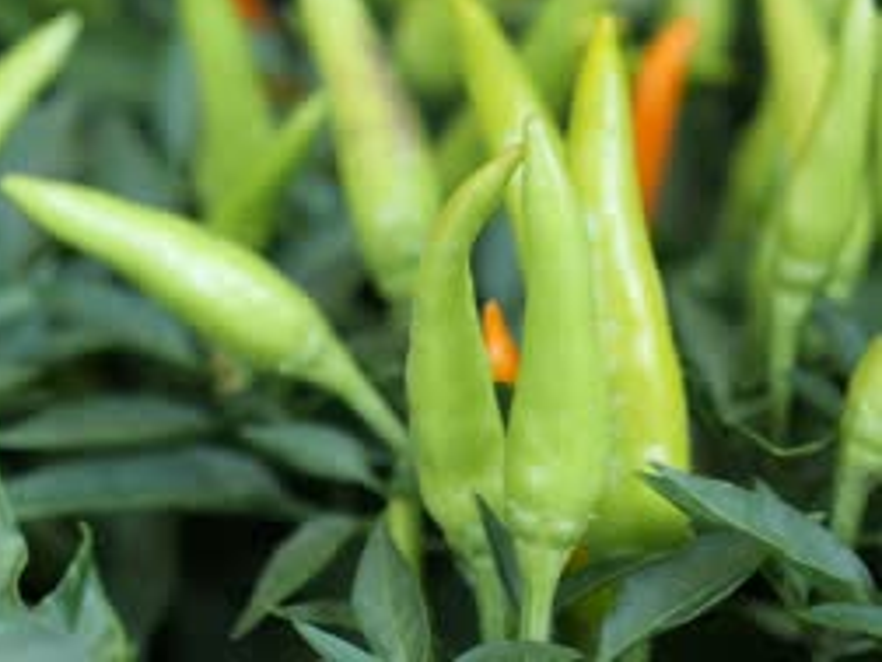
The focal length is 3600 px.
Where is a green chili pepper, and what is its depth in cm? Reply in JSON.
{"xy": [624, 313], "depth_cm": 43.0}
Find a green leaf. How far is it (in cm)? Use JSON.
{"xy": [148, 485], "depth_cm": 47.6}
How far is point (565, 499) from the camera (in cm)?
40.8
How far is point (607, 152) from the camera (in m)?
0.433
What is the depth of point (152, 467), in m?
0.479
